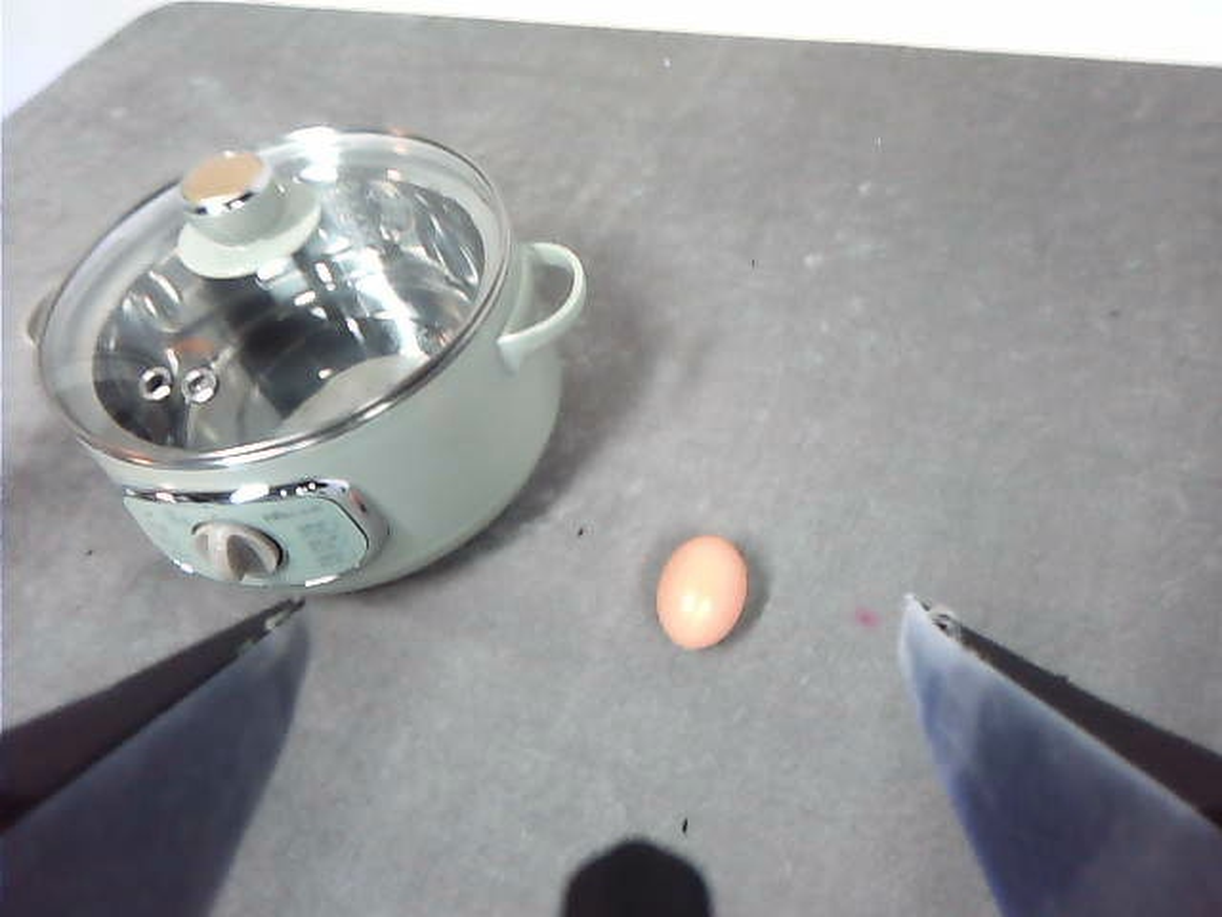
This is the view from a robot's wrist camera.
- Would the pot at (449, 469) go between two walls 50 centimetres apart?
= Yes.
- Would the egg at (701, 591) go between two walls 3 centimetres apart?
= No.
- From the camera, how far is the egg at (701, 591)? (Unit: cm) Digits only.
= 41.0
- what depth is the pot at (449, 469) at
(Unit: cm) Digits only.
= 42.1
